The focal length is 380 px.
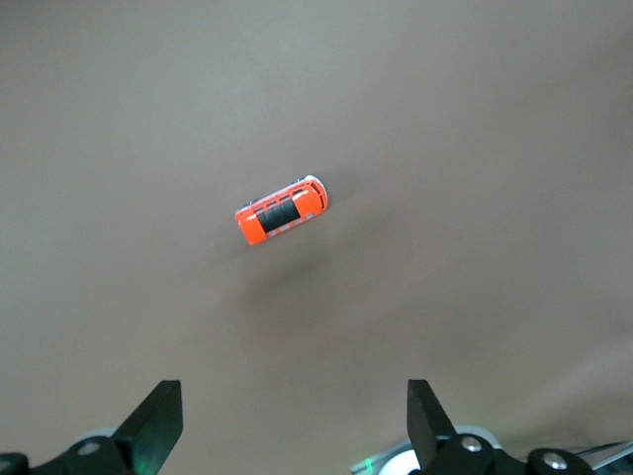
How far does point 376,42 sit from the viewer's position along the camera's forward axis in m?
0.49

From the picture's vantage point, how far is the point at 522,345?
0.63 metres

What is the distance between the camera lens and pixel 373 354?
612mm

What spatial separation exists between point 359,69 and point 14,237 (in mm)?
515

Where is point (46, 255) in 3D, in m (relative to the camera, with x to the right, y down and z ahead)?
(-0.377, 0.019, 0.526)

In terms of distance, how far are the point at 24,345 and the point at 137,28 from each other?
0.47m

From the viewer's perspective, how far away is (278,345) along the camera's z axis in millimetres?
593

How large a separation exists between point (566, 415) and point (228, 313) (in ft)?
2.04

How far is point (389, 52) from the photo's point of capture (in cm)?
49.6

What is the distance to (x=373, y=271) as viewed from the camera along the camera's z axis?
1.884 ft

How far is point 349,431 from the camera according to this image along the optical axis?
0.65m

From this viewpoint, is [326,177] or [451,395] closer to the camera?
[326,177]

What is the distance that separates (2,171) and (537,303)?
0.79 metres

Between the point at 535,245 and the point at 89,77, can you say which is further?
the point at 535,245

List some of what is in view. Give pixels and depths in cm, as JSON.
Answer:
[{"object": "bus", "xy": [281, 211], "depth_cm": 49.0}]

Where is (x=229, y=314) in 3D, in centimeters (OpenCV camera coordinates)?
(-13.4, 10.8, 57.2)

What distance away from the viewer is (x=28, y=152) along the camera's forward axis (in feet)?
1.60

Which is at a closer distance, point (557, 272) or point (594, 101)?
point (594, 101)
